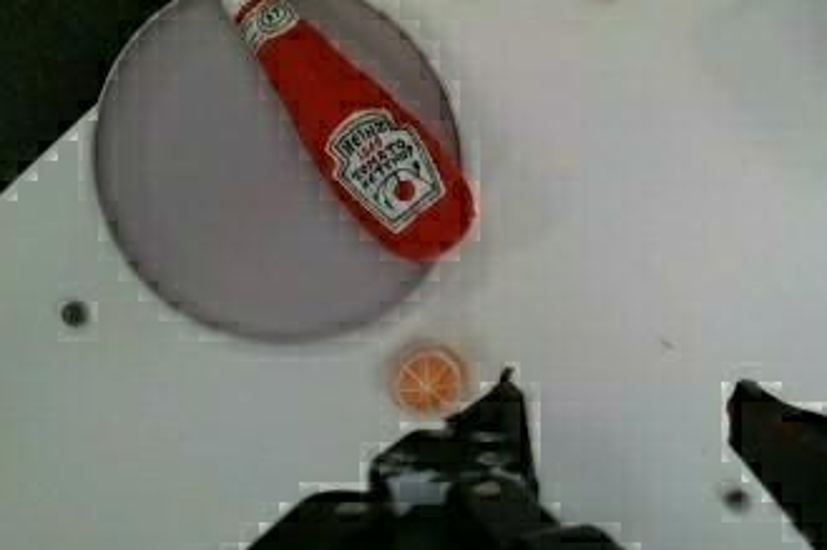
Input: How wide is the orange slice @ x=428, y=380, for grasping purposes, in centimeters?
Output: Somewhere near 5.8 cm.
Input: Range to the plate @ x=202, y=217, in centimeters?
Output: About 51.8 cm from the camera.
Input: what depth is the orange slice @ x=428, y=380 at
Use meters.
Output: 0.544 m from the camera.
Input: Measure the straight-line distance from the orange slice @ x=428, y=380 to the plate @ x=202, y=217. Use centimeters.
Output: Around 18.8 cm.
